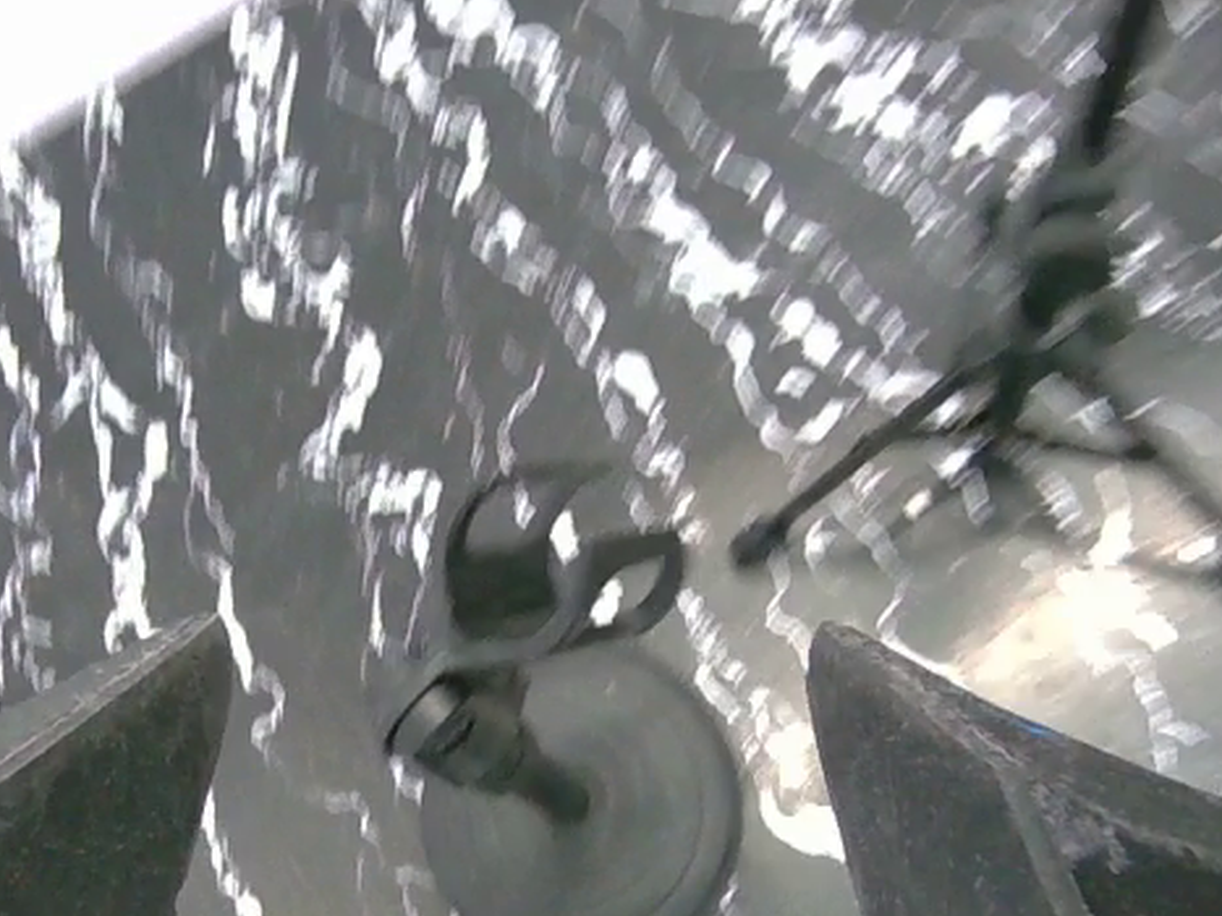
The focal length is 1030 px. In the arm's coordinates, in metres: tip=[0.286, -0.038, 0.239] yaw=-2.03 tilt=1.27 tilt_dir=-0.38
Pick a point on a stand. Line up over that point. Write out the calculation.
Stand: at (1068, 315)
Where the gripper would land: (693, 813)
Offset right in the image ≈ 0.124 m
Offset up in the image ≈ 0.125 m
Image right, in the arm's axes = (cos(yaw), sin(yaw)) = (cos(-2.03), sin(-2.03)) = (-0.443, -0.896)
Image up, in the arm's axes = (-sin(yaw), cos(yaw)) = (0.896, -0.443)
Move = offset right × image right + offset up × image up = 0.124 × (-0.443, -0.896) + 0.125 × (0.896, -0.443) = (0.057, -0.166) m
Target = tip + move = (0.286, -0.038) + (0.057, -0.166) = (0.343, -0.204) m
Length of the move = √(0.057² + (-0.166)²) = 0.176 m
Lined up before moving (within 0.02 m)? 0.176 ≥ 0.02, so no
